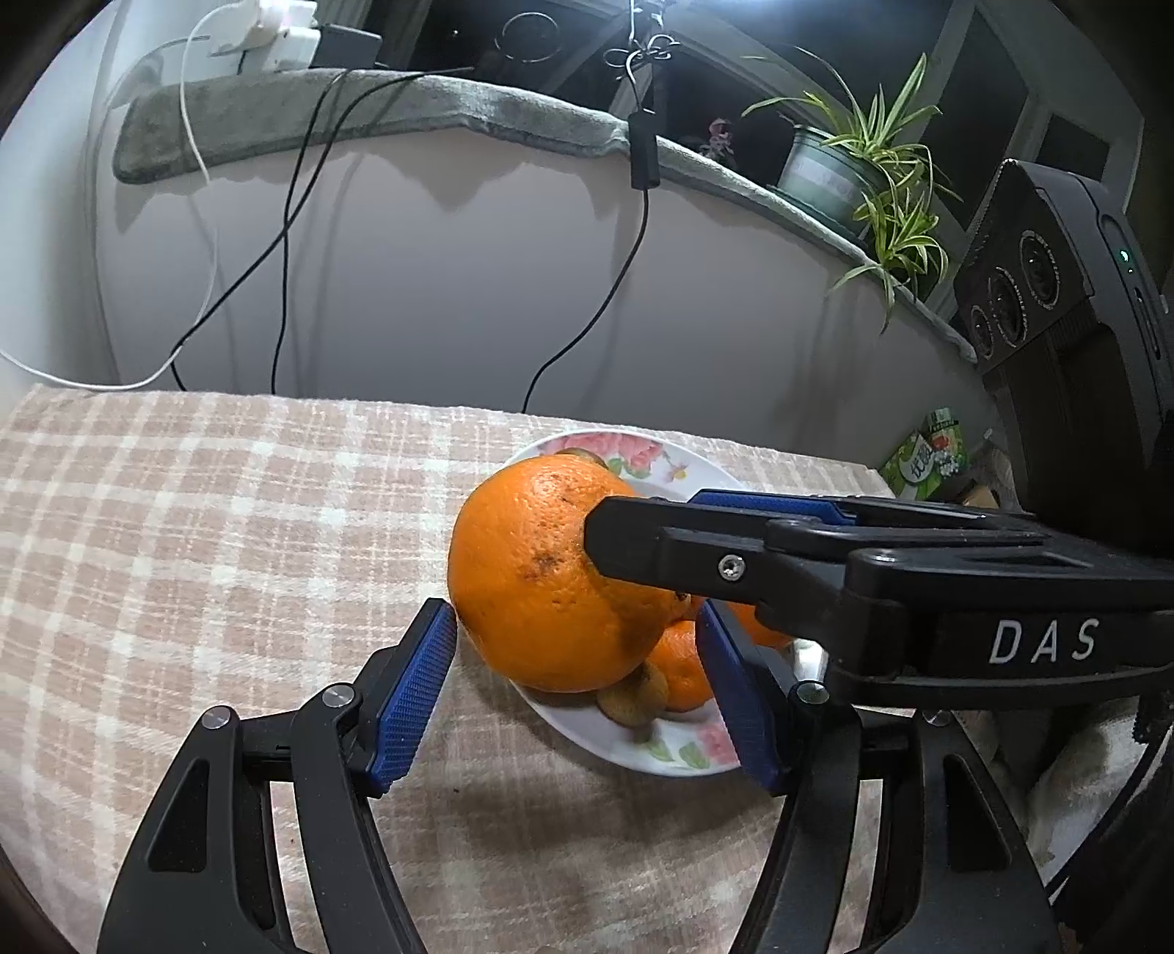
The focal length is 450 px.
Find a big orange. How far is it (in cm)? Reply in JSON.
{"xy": [546, 580], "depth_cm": 10.8}
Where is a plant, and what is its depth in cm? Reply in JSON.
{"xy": [873, 177], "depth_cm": 34.3}
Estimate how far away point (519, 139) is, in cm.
25.9
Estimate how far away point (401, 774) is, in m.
0.07
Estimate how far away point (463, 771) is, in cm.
13.9
